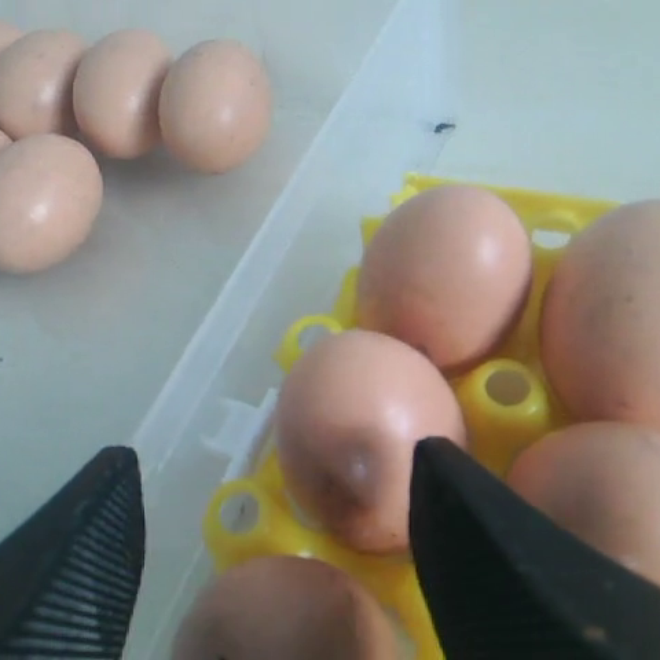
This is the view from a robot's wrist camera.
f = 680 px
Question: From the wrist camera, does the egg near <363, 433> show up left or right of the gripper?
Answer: right

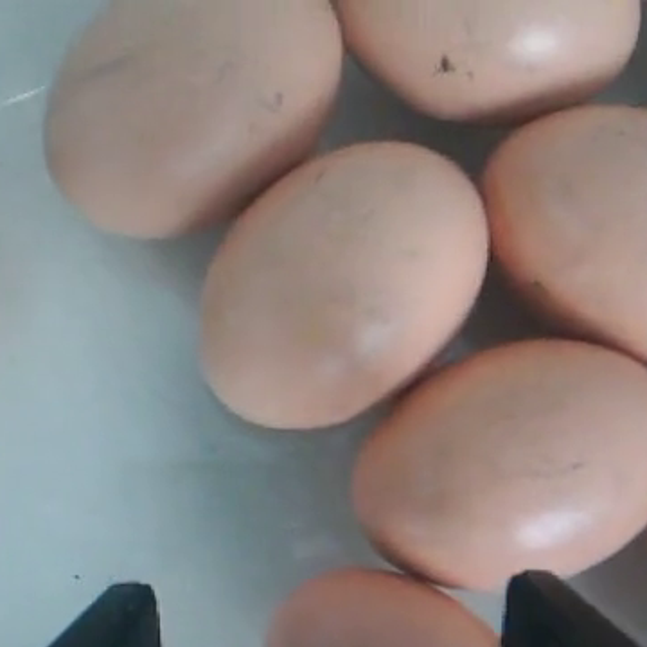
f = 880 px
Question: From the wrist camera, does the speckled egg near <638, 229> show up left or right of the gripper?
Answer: right

